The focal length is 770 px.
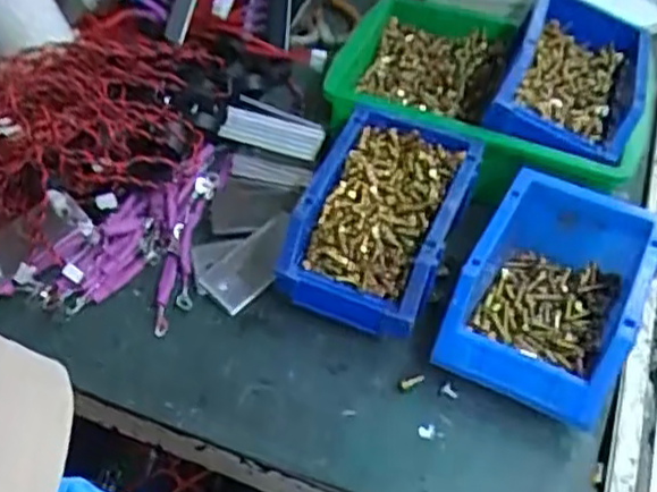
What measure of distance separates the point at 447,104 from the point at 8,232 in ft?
1.245

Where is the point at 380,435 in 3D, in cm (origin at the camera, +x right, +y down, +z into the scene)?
(3.3, 12.2, 49.7)

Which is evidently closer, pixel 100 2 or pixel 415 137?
pixel 415 137

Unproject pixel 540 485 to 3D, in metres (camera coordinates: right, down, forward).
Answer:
(0.128, 0.145, 0.475)

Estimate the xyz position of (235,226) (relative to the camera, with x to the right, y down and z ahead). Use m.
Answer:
(-0.072, -0.015, 0.594)

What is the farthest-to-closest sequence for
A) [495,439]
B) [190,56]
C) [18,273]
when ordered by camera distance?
1. [190,56]
2. [18,273]
3. [495,439]

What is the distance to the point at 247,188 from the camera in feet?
2.043

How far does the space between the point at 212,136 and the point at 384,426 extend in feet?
0.942

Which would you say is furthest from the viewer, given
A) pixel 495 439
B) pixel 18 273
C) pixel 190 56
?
pixel 190 56

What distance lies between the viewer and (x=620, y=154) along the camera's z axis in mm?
606

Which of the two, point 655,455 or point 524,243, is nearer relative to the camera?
point 655,455

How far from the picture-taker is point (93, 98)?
23.19 inches

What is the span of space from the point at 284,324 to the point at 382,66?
272 millimetres

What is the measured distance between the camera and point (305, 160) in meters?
0.647

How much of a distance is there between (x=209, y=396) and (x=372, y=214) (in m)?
0.169

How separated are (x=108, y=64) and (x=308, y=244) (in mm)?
244

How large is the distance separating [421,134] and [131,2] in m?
0.313

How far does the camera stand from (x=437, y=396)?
516mm

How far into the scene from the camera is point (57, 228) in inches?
22.70

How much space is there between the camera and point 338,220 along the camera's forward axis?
0.548 m

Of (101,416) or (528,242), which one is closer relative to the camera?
(101,416)

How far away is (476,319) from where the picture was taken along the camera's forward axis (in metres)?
0.535

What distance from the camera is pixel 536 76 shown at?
2.161ft
